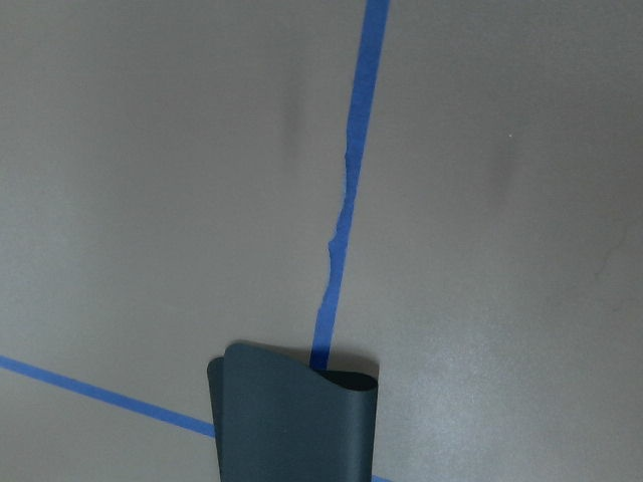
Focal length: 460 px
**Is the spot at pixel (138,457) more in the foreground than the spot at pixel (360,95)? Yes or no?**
No.

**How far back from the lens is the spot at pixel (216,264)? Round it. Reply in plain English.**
About 26 cm from the camera.

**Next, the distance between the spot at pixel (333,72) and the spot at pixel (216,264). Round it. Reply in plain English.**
I get 12 cm.

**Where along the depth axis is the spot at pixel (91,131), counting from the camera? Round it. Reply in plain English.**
26 cm, roughly.

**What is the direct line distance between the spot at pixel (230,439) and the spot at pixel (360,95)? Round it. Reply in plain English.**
21 cm or so.

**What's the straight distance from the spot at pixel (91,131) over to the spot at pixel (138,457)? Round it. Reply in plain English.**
Around 22 cm.

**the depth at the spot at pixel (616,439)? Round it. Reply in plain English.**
The camera is 23 cm from the spot at pixel (616,439).

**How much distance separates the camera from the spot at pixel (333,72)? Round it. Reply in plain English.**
It's about 21 cm away.

